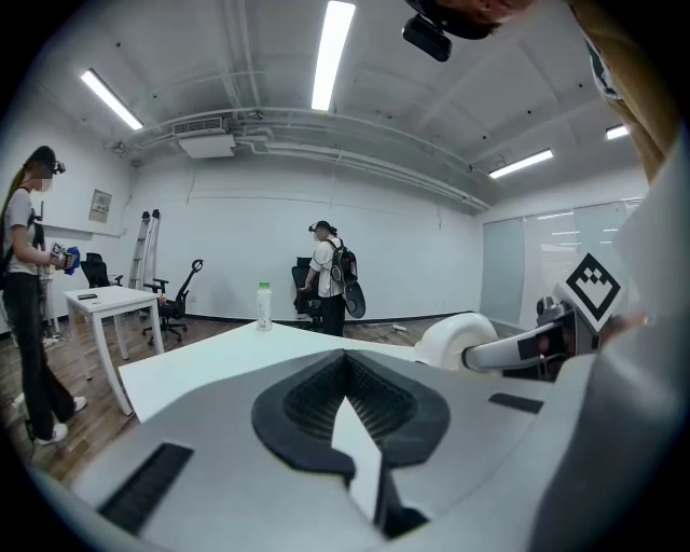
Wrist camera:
Which one's further back, the point at x=422, y=207 or the point at x=333, y=196?
My answer is the point at x=422, y=207.

Can you tell how far the point at x=280, y=222 is from the camera?
I'd estimate 253 cm.

Which is the more faraway one, the point at x=345, y=344 or the point at x=482, y=234?
The point at x=482, y=234.

